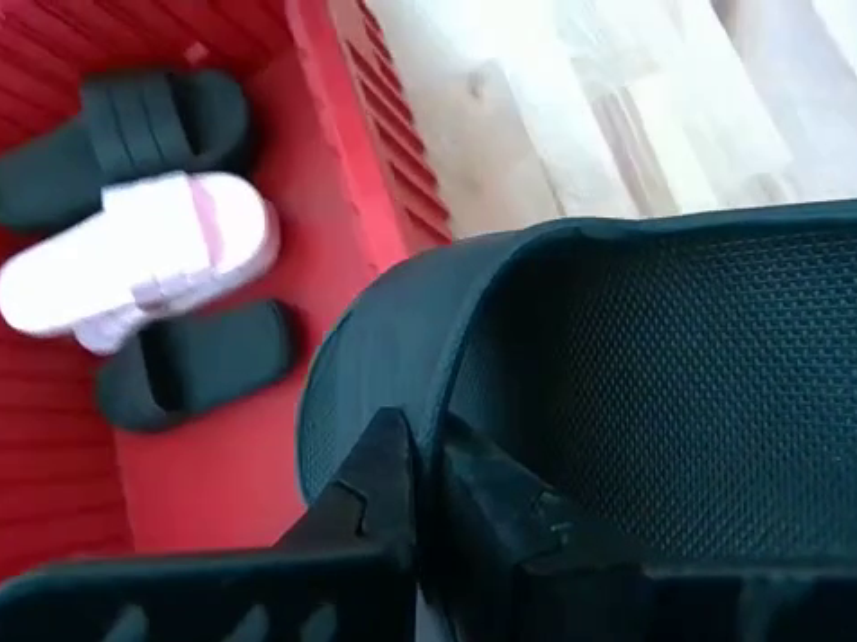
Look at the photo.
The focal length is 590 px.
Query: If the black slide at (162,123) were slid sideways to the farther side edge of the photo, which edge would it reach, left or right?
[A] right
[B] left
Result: A
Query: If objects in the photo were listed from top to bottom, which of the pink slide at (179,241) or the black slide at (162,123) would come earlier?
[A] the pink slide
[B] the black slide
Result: B
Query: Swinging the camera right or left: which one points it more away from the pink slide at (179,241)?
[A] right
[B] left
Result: A
